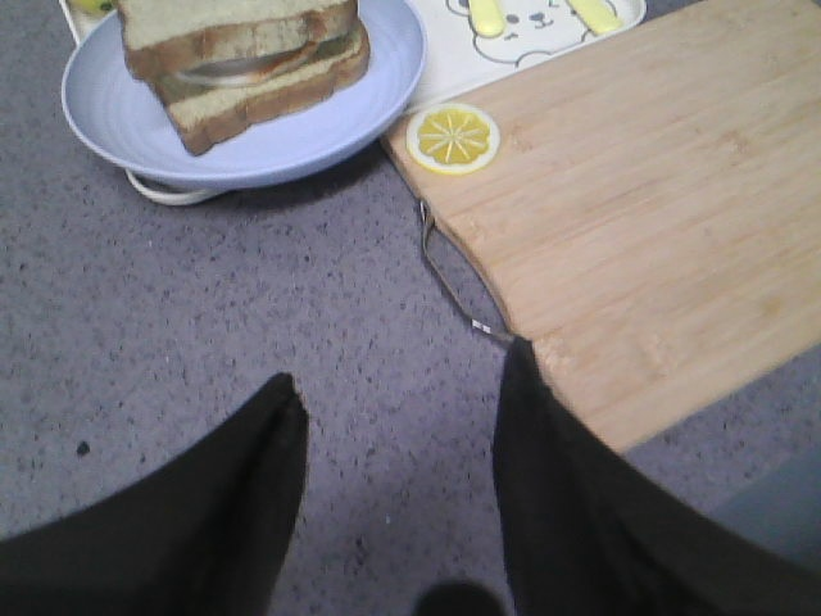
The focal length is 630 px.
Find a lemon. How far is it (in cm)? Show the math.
Position in the image: (452, 137)
Edges: (406, 138), (499, 138)
Size in the image = 499 − 406 = 93 px
Physical size ≈ 5.7 cm
Distance from the camera = focal length × physical size ÷ size in the image = 630 × 5.7 ÷ 93 = 38.6 cm
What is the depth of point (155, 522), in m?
0.070
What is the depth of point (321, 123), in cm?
40.8
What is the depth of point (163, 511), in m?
0.072
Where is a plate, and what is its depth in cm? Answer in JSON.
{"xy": [112, 109], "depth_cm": 40.1}
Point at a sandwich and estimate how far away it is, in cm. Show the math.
Position in the image: (226, 64)
Edges: (135, 77), (359, 77)
Size in the image = 359 − 135 = 224 px
Physical size ≈ 13.6 cm
Distance from the camera = focal length × physical size ÷ size in the image = 630 × 13.6 ÷ 224 = 38.2 cm
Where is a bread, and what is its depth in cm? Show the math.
Position in the image: (169, 35)
Edges: (123, 40), (329, 40)
Size in the image = 329 − 123 = 206 px
Physical size ≈ 11.1 cm
Distance from the camera = focal length × physical size ÷ size in the image = 630 × 11.1 ÷ 206 = 33.9 cm
